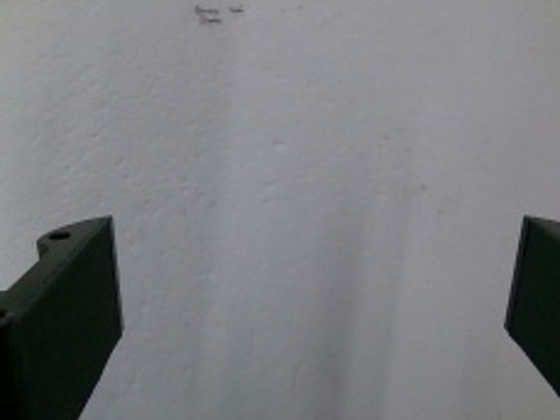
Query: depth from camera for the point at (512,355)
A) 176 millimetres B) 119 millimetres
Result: A
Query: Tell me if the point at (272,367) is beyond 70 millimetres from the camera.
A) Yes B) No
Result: A
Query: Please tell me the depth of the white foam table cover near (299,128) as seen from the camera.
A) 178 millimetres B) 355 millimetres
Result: A
